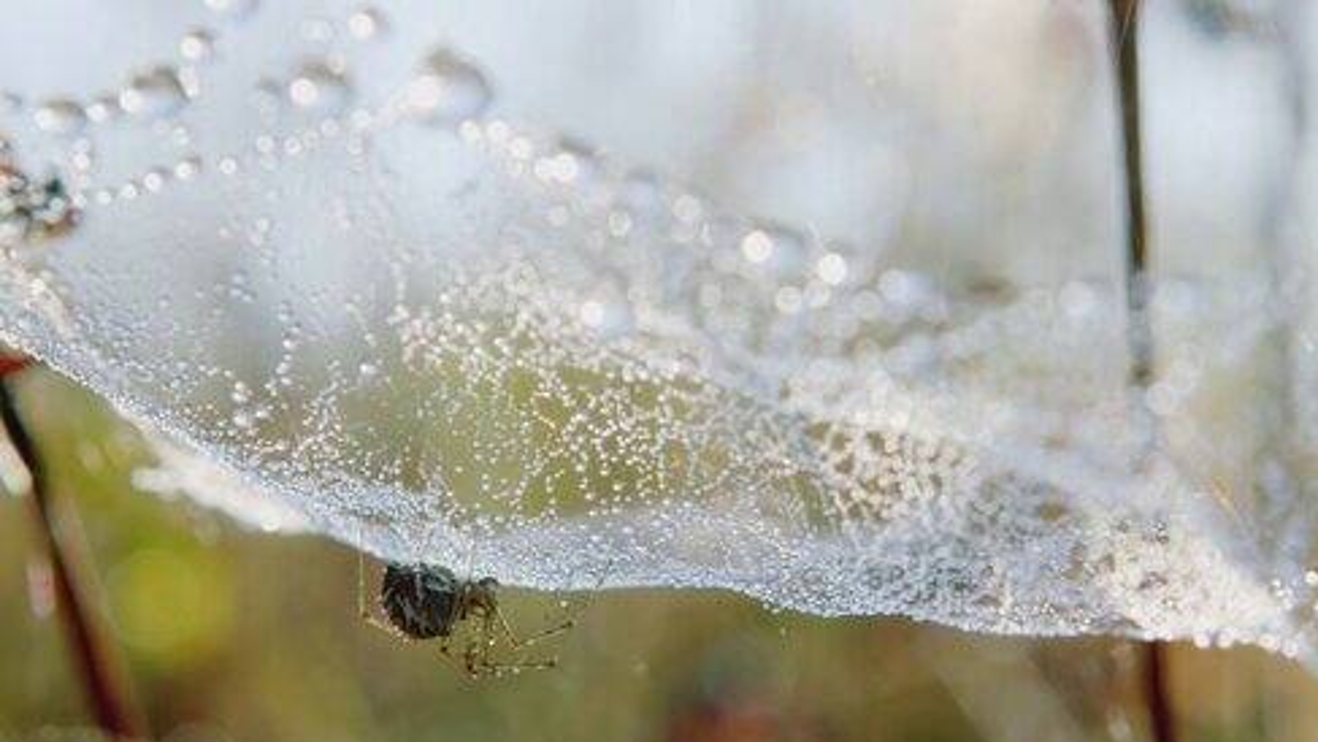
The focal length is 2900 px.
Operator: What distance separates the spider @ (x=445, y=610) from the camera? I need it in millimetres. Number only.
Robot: 135
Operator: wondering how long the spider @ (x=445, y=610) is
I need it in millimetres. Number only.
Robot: 10
